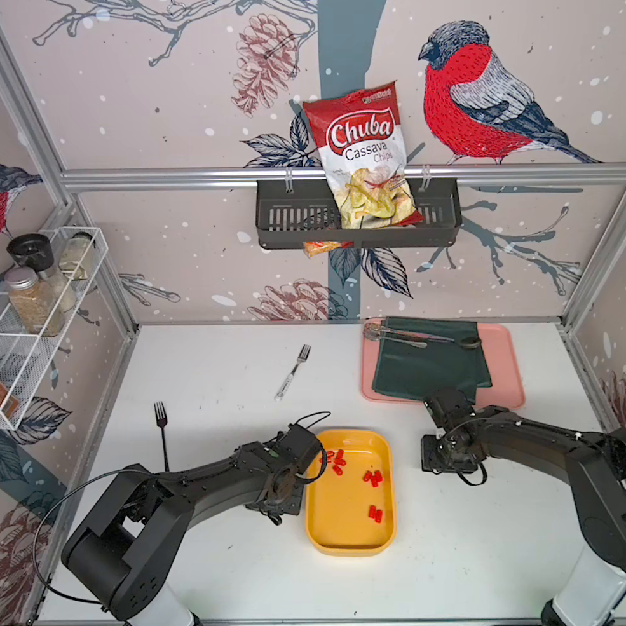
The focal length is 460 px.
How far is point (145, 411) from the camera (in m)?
1.052
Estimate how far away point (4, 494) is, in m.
0.812
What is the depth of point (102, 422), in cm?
110.5
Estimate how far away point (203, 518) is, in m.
0.534
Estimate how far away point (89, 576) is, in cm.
45.4
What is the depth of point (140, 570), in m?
0.447
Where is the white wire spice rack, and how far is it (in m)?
(30, 323), 0.750 m
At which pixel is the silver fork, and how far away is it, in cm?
(307, 350), 116.2 cm
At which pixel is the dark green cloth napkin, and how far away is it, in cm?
(403, 369), 112.8 cm
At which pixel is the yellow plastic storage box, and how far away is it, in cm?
(352, 509), 89.7 cm
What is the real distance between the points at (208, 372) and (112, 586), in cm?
70.7
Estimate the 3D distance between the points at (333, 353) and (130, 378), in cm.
50.2
